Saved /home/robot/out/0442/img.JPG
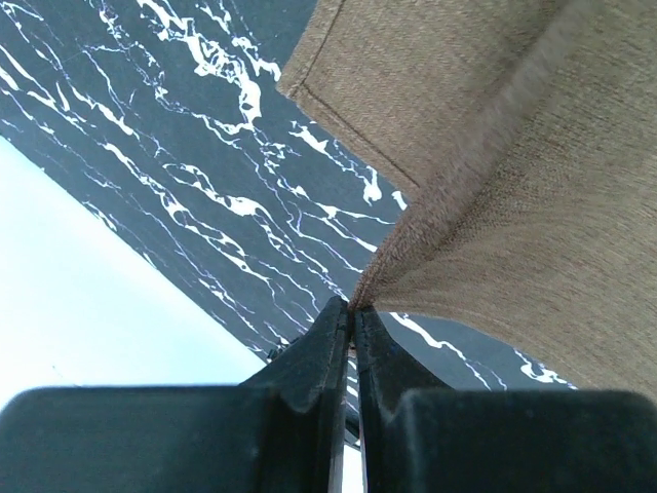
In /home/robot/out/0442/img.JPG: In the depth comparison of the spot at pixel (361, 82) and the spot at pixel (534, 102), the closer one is the spot at pixel (534, 102).
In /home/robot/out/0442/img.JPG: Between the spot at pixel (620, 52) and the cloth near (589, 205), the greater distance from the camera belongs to the cloth near (589, 205).
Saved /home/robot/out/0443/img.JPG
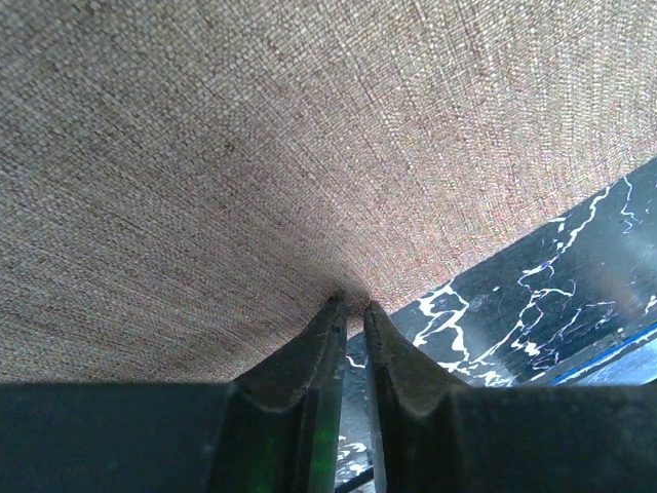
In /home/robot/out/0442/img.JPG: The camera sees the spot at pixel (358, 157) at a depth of 21.3 centimetres.
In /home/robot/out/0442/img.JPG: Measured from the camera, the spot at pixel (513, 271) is 19.3 centimetres away.
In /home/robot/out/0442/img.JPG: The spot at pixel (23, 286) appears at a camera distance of 39.2 centimetres.
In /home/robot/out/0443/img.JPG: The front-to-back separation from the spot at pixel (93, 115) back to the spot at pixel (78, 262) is 2.3 centimetres.
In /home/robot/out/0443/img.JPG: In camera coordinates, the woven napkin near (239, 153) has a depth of 9.2 centimetres.
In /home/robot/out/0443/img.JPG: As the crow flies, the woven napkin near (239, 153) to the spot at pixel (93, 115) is 2.6 centimetres.
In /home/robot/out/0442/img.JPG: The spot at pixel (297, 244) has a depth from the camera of 28.6 centimetres.
